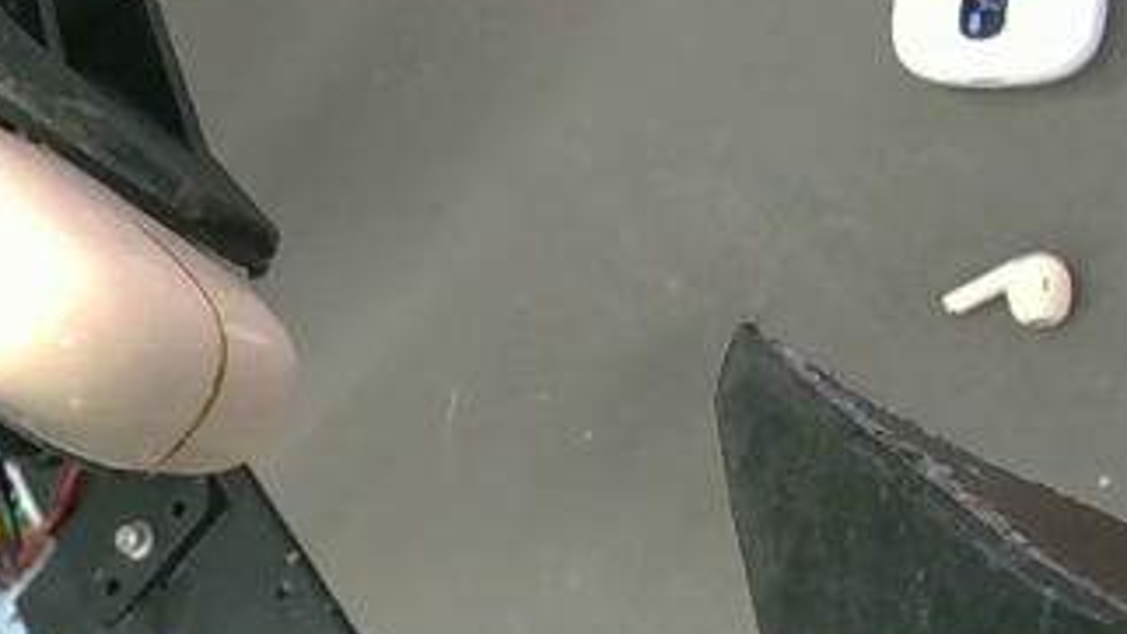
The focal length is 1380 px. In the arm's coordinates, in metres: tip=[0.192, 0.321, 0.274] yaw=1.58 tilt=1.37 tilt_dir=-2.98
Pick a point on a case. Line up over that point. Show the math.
Case: pixel (61, 288)
Going straight down, the gripper lands at: (332, 372)
Gap right in the picture ≈ -0.012 m
Gap up in the picture ≈ 0.003 m
Picture right, in the arm's axes = (cos(yaw), sin(yaw)) = (cos(1.58), sin(1.58)) = (-0.009, 1.000)
Picture up, in the arm's axes = (-sin(yaw), cos(yaw)) = (-1.000, -0.009)
Move = gap right × picture right + gap up × picture up = -0.012 × (-0.009, 1.000) + 0.003 × (-1.000, -0.009) = (-0.003, -0.012) m
New position = tip + move = (0.192, 0.321) + (-0.003, -0.012) = (0.189, 0.309) m
Length of the move = √((-0.003)² + (-0.012)²) = 0.012 m
Lined up already (within 0.02 m)? 0.012 < 0.02, so yes
